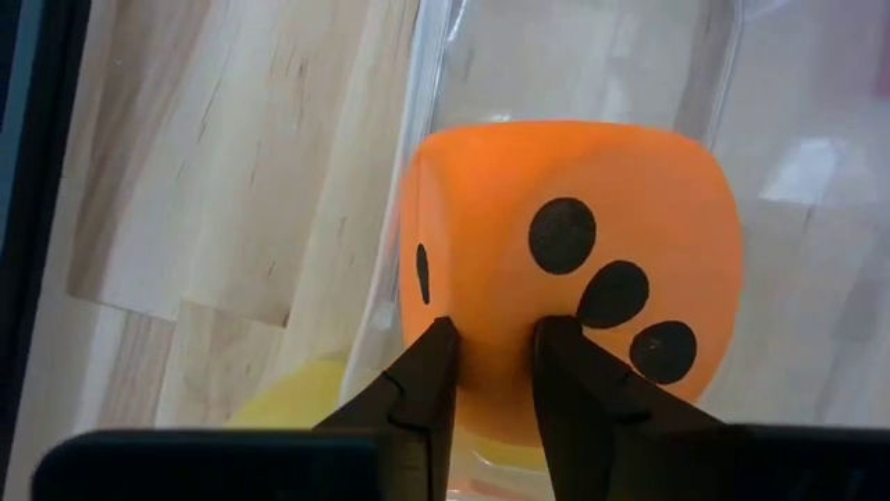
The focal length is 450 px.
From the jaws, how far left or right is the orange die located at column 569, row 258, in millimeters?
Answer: 16 millimeters right
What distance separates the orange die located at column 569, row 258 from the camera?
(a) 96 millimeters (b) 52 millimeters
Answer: (a)
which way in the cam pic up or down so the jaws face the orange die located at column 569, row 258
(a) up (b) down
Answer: (a)
